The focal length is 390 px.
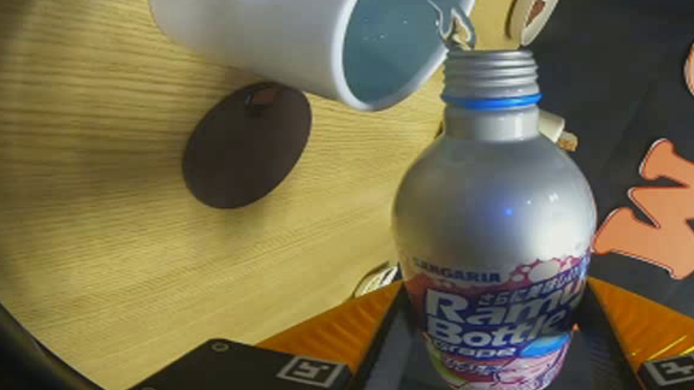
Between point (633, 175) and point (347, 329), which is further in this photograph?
point (633, 175)

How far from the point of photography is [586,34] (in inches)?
24.34

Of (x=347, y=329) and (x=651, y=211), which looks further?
(x=651, y=211)

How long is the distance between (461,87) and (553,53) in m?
0.746

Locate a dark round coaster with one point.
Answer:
(247,145)

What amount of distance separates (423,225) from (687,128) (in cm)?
80.4

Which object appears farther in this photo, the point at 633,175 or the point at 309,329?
the point at 633,175

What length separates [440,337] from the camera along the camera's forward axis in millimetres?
126

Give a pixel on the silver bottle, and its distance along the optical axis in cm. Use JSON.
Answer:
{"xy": [493, 225], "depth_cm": 9.4}

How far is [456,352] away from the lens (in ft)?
0.413

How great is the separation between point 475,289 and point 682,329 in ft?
0.210

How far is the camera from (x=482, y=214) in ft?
0.312

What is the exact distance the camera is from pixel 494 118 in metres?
0.096

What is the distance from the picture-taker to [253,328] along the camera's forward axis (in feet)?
1.270

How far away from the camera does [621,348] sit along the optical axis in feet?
0.252

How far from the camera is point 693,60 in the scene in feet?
1.667

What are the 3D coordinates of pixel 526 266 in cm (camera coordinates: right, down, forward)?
(4.7, 2.4, 9.6)

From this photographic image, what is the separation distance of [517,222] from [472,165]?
21mm

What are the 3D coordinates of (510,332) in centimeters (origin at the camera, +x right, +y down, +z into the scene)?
(4.8, 5.3, 11.0)
